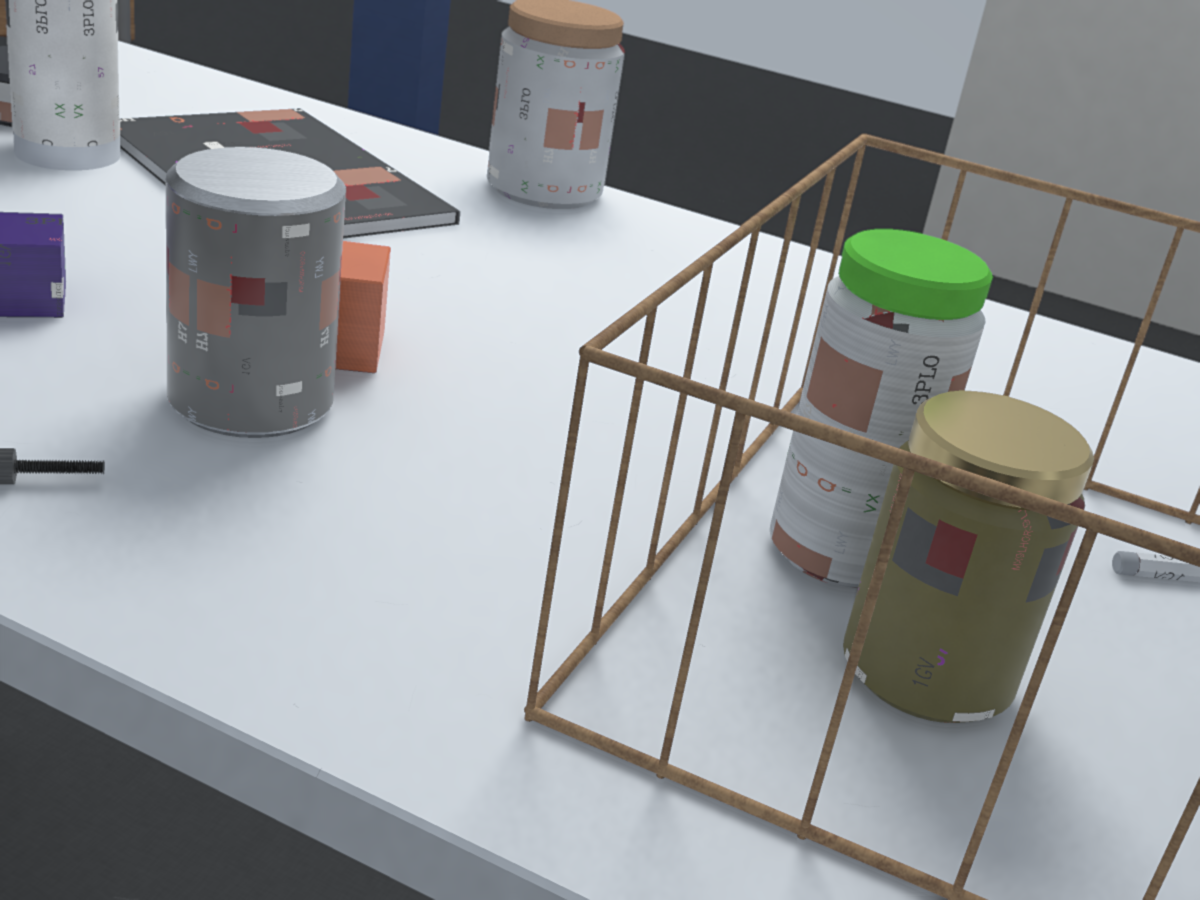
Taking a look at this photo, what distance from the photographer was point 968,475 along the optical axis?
0.371 m

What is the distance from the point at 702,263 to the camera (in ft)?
1.580

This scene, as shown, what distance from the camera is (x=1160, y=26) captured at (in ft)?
10.486

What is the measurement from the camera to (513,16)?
0.887 meters

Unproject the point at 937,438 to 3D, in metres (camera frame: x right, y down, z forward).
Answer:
(0.113, -0.004, 0.466)

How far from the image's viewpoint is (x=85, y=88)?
84.2cm

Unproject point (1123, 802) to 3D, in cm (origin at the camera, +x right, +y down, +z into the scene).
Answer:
(18.2, 12.2, 48.2)

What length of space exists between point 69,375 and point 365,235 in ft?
0.805

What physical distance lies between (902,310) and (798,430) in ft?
0.482

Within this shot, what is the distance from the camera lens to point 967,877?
42.3cm

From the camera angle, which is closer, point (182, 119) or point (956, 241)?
point (182, 119)

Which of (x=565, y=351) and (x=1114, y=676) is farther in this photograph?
(x=565, y=351)

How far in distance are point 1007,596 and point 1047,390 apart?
34.3 centimetres

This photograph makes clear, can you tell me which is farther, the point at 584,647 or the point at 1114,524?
the point at 584,647

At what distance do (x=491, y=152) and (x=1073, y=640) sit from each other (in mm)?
531

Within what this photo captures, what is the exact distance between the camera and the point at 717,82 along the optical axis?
497.5cm

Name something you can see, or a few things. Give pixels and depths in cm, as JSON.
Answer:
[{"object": "jar", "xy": [969, 559], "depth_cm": 46.6}]

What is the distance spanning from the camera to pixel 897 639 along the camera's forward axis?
492 millimetres
